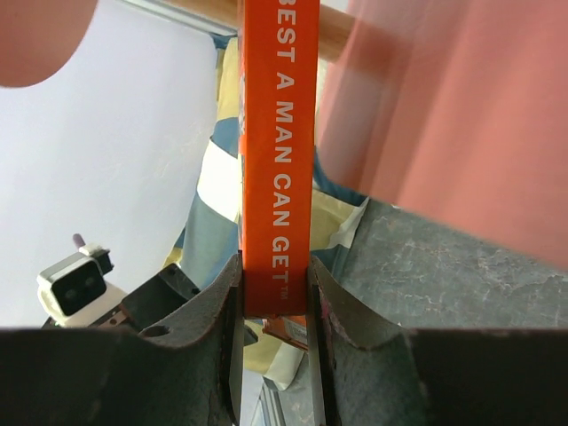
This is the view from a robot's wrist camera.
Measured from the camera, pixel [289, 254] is 12.4 cm away.
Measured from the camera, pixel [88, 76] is 67.8 cm away.
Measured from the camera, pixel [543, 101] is 6.6 cm away.
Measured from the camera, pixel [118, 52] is 68.1 cm away.
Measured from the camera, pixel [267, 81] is 11.2 cm away.
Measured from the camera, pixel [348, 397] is 6.1 cm away.
